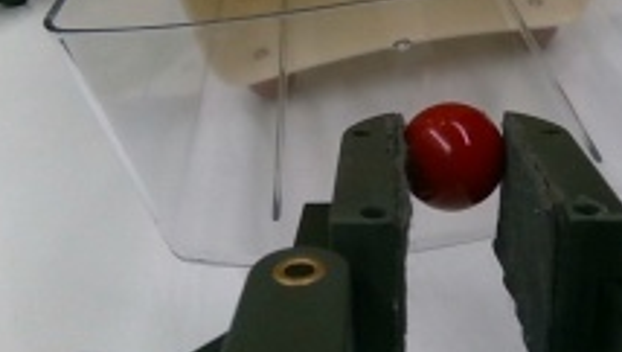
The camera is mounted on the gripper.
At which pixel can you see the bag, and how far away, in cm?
No bag in view, so I can't say.
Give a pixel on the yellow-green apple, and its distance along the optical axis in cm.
The camera can't see the yellow-green apple from here.
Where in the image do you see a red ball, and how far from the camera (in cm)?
451,155, 9.5 cm
